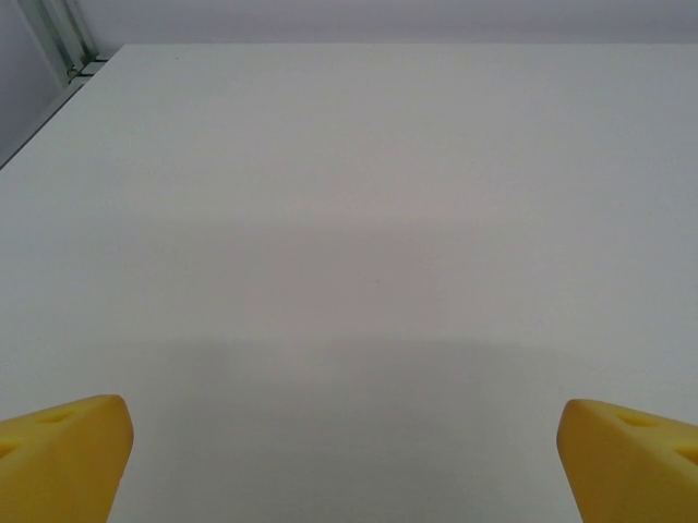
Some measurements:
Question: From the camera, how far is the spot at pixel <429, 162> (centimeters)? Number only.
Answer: 26.6

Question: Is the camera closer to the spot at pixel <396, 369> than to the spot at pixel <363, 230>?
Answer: Yes.

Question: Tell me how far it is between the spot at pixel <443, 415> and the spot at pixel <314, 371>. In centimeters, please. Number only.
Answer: 5.4

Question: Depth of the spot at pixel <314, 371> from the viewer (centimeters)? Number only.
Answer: 17.7

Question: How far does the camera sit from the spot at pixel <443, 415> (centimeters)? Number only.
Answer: 16.4

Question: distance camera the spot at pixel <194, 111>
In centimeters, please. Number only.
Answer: 31.3

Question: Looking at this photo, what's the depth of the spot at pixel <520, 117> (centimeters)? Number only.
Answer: 29.7

